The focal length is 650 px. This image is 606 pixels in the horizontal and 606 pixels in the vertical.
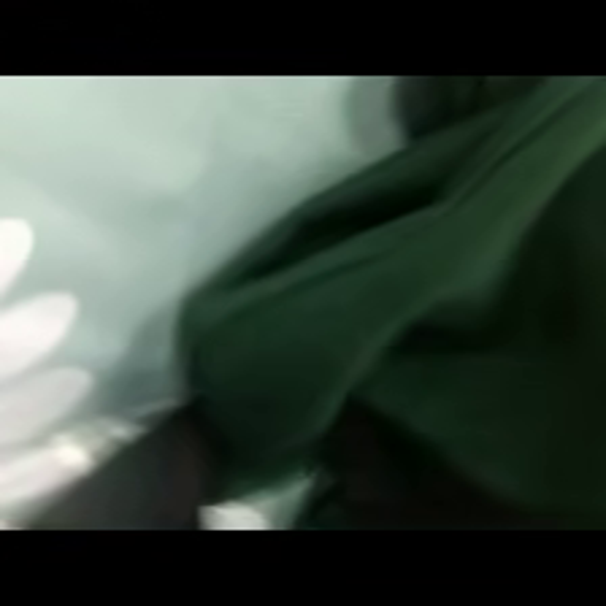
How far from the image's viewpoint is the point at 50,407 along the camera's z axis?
0.477ft

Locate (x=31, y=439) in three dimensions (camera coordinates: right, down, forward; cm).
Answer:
(-5.6, 2.8, 14.5)

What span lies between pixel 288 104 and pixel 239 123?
0.02m

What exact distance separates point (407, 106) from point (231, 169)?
0.07 m

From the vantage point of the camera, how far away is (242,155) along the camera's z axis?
0.16 metres

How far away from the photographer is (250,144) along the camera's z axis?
15.7 centimetres

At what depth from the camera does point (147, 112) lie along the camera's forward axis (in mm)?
134

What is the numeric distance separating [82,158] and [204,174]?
0.03 metres

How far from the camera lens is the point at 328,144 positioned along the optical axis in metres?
0.18

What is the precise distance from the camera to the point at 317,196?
178mm

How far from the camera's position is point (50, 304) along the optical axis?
5.33 inches

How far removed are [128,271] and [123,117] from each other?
34mm

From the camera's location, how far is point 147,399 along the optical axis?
16.5 cm

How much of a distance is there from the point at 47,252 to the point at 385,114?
0.11m

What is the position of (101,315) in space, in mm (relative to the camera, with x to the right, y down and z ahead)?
(-40, 0, 145)

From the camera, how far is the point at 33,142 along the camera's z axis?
120mm

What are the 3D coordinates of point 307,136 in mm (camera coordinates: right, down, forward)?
(6, -46, 169)

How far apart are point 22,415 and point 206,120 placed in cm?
7.6
